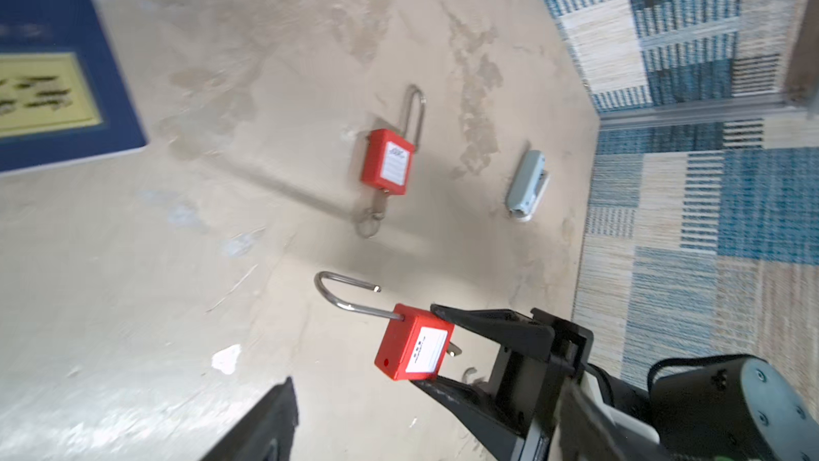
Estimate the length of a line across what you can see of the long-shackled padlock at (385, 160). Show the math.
Real size ≈ 4.1 cm
Opposite edges: (366, 156), (410, 165)
Size in pixels = √((410 − 366)² + (165 − 156)²) = 45 px
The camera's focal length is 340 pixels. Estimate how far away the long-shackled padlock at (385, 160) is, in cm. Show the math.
Depth = focal length × real size ÷ size in pixels = 340 × 4.1 ÷ 45 = 31.0 cm
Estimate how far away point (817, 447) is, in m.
0.195
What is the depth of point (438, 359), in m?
0.233
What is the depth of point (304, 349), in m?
0.267
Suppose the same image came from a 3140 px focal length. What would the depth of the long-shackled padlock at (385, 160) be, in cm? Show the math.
Depth = focal length × real size ÷ size in pixels = 3140 × 4.1 ÷ 45 = 286.1 cm
